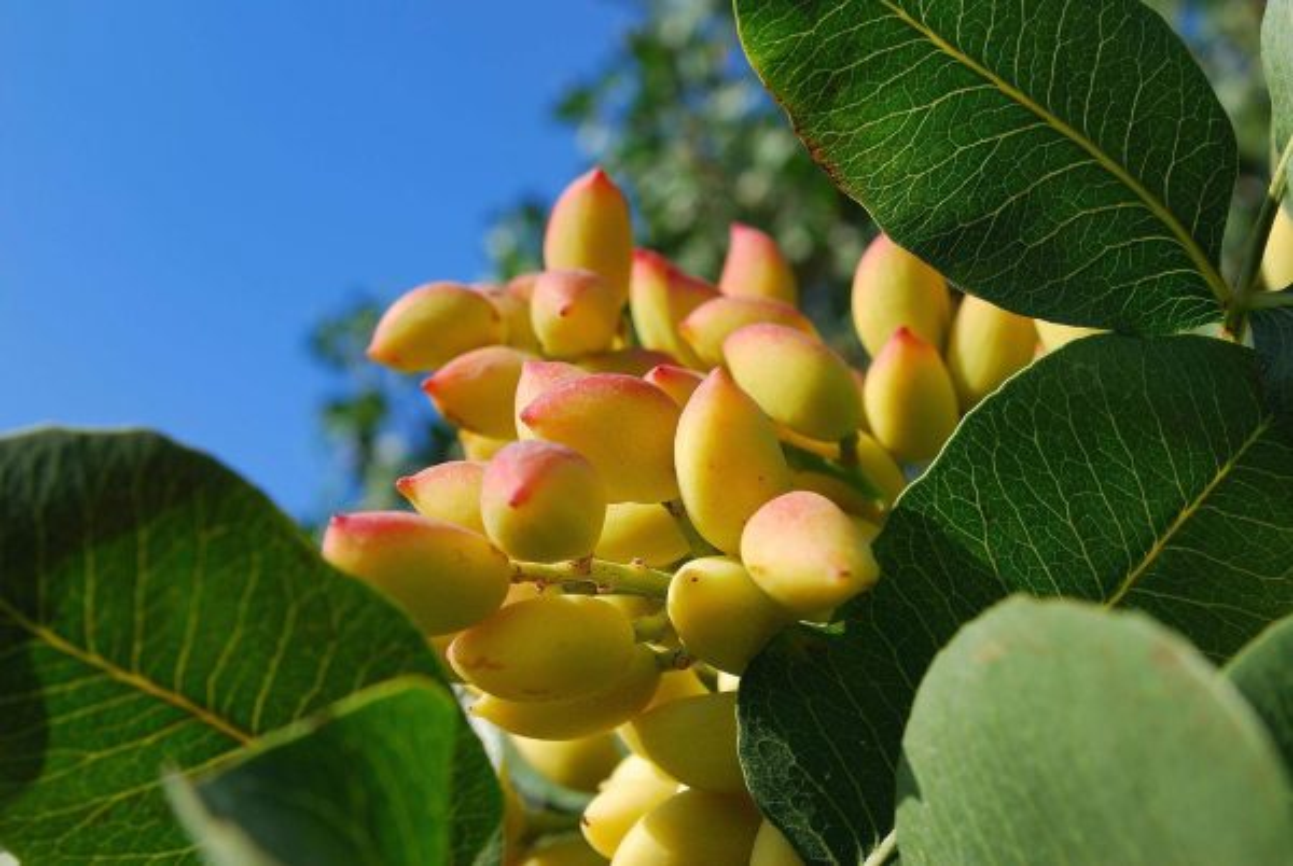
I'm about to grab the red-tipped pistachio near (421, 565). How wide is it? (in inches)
0.4 inches.

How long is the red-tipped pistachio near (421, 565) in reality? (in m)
0.022 meters.

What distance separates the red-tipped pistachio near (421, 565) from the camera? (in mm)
269 millimeters.

